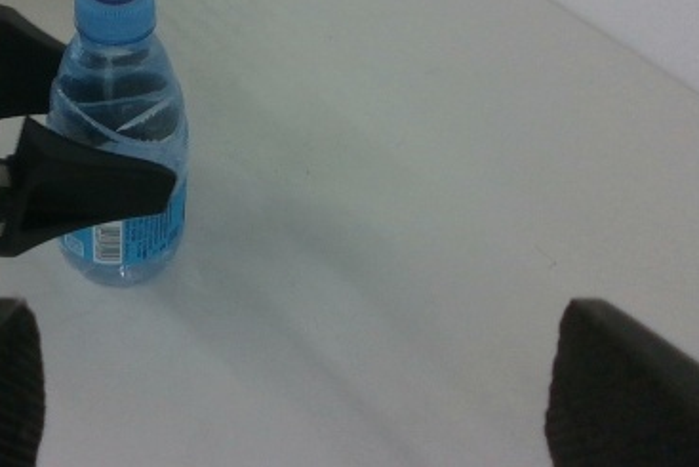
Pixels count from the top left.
How far from the tips of my gripper is the bottle?
24.5 centimeters
